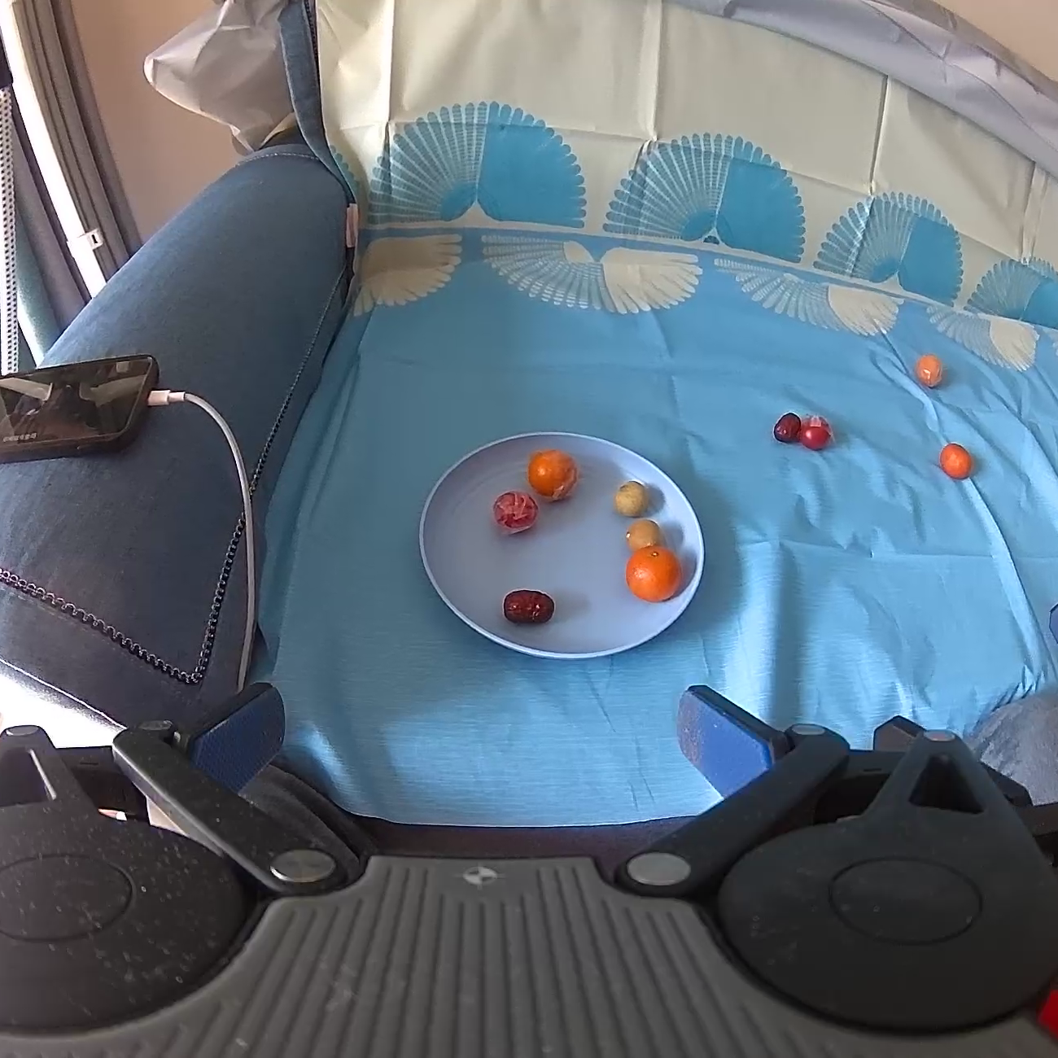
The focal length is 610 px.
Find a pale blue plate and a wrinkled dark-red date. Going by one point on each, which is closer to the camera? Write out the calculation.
Pale blue plate: pixel (572, 556), depth ≈ 43.5 cm
Wrinkled dark-red date: pixel (522, 608), depth ≈ 38.9 cm
Compare the depths: 38.9 < 43.5
Closer: wrinkled dark-red date
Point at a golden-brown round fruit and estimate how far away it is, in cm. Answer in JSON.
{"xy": [644, 534], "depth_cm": 42.3}
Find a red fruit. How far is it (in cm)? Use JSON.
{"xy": [789, 427], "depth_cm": 50.3}
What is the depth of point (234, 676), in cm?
34.8
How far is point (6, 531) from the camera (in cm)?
25.4
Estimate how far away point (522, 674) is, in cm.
38.2
